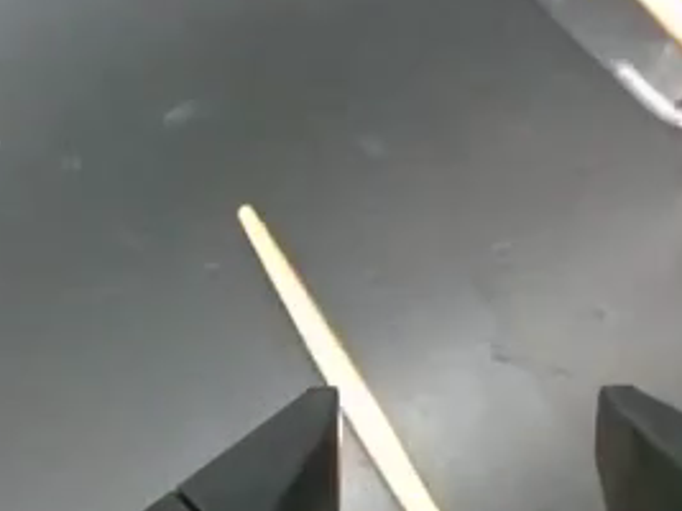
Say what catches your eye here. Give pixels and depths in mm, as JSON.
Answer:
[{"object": "thin gold knife", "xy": [363, 427], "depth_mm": 201}]

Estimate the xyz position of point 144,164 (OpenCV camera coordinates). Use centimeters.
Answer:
(-5.5, -2.5, 23.7)

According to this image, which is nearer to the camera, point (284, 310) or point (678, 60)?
point (284, 310)

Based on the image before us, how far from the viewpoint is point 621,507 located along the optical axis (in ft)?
0.308

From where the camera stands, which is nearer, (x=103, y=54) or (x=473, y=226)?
(x=473, y=226)

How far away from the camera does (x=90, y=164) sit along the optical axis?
0.238 meters

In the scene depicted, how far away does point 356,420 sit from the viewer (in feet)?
0.663

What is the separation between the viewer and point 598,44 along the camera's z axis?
24.8 cm

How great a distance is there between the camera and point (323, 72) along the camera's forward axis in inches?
9.82

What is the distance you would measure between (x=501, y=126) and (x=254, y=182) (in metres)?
0.073

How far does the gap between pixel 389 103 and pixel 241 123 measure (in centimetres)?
4.3

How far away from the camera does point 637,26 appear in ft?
0.815

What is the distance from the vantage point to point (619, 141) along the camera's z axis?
0.769ft

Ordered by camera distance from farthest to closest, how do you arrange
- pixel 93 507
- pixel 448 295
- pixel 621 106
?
pixel 621 106
pixel 448 295
pixel 93 507

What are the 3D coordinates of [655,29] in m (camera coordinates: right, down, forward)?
(0.096, -0.069, 0.248)

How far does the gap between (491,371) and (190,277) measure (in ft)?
0.270

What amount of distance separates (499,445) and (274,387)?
0.188 feet

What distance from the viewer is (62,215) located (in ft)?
0.758
